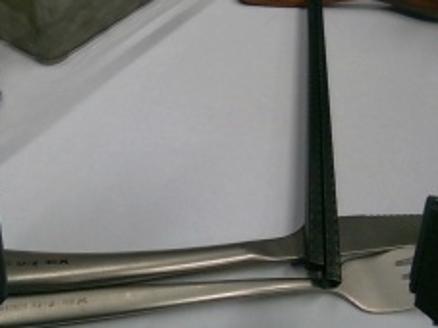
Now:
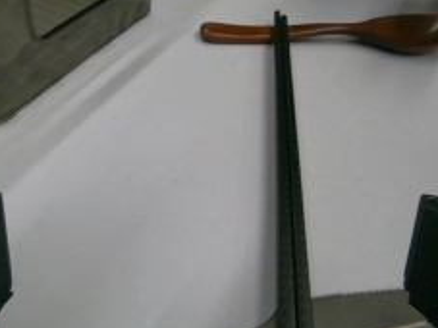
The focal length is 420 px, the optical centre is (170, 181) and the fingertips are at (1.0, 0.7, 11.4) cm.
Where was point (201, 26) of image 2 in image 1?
out of view
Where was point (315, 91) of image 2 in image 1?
[346, 49]
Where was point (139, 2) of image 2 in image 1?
out of view
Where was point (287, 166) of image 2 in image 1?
[318, 112]
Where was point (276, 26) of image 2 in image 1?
out of view
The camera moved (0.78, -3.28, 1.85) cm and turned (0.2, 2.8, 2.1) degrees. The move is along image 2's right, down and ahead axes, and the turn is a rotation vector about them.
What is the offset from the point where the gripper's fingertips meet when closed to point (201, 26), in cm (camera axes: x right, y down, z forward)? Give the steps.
Same point in image 1: out of view, so can't triangulate
Depth ≈ 27.5 cm
Right of the camera = (x - centre x) * depth / focal length = (201 - 170) * 27.5 / 420 = 2.0 cm
Down from the camera = (y - centre y) * depth / focal length = (26 - 181) * 27.5 / 420 = -10.1 cm
Offset = (right, down, depth) - fingertips = (2.0, -10.1, 27.5) - (1.0, 0.7, 11.4) = (1.0, -10.8, 16.1) cm
Between the fingers? no
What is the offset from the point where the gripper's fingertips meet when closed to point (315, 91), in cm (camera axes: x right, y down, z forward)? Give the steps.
Same point in image 1: (346, 49)
Lens distortion: small
Without the rotation = (346, 49) rotated by (-0.2, -2.8, -2.1) degrees = (317, 47)
Disparity in y = 47 - 91 = -44 px
Pixels from centre = 47 - 181 = -134 px
Depth = (focal length * move down - pixels from centre * move ahead) / disparity = (420 * (-3.28) - (-134) * 1.85) / (-44) = (-1377.6 - (-247.9)) / (-44) = -1129.7 / (-44) = 25.7 cm
Right of the camera = (x - centre x) * depth / focal length = (315 - 170) * 25.7 / 420 = 8.9 cm
Down from the camera = (y - centre y) * depth / focal length = (91 - 181) * 25.7 / 420 = -5.5 cm
Offset = (right, down, depth) - fingertips = (8.9, -5.5, 25.7) - (1.0, 0.7, 11.4) = (7.9, -6.2, 14.3) cm
Between the fingers? no
